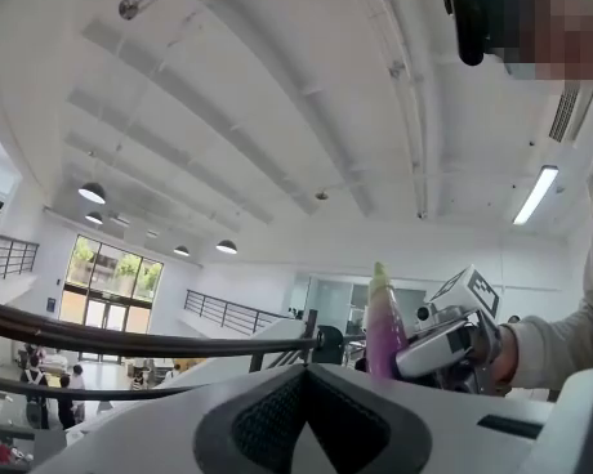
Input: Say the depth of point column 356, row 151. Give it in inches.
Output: Roughly 111.0 inches.
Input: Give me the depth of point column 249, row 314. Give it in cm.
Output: Roughly 495.0 centimetres.
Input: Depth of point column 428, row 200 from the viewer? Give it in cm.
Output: Roughly 290.1 centimetres.
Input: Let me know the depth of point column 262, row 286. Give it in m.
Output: Roughly 5.208 metres.
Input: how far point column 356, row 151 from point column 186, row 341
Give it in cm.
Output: Roughly 307.2 centimetres.
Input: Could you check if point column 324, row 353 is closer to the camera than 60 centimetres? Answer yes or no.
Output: No.
